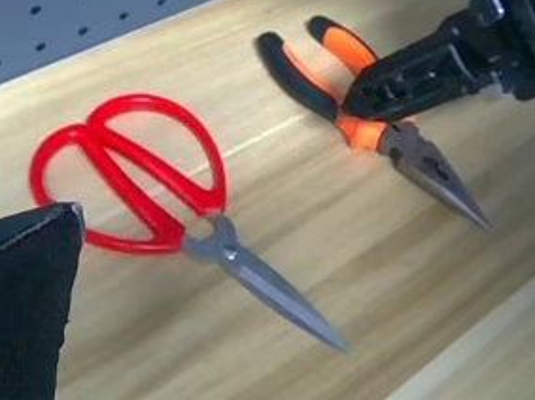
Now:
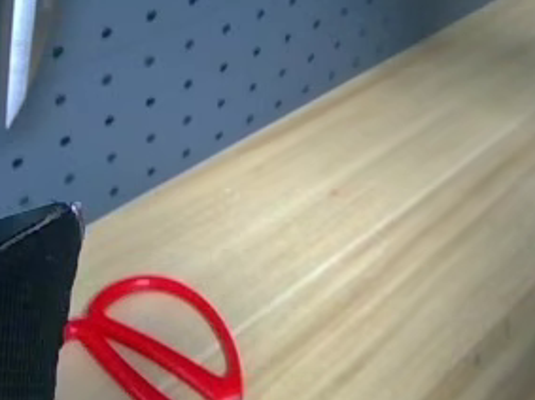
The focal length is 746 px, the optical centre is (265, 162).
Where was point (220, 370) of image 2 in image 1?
[207, 185]
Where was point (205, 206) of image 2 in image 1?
[211, 41]
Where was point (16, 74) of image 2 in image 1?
out of view
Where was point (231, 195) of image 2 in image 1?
[238, 33]
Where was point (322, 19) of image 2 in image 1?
out of view
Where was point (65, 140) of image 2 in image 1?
out of view
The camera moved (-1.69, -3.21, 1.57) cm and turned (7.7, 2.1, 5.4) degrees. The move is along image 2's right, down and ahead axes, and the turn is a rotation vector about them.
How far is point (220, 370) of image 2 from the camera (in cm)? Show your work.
Match in image 1: (207, 185)
Lens distortion: small
Corrected for the turn = (207, 185) rotated by (-7.7, -2.1, -5.4) degrees = (186, 293)
Disparity in y = 293 - 370 = -77 px
Pixels from centre = 293 - 162 = 131 px
Depth = (focal length * move down - pixels from centre * move ahead) / disparity = (746 * (-3.21) - 131 * 1.57) / (-77) = (-2394.66 - 205.67) / (-77) = -2600.33 / (-77) = 33.8 cm
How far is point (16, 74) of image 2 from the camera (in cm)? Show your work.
Match in image 1: out of view, so can't triangulate
Depth ≈ 25.9 cm
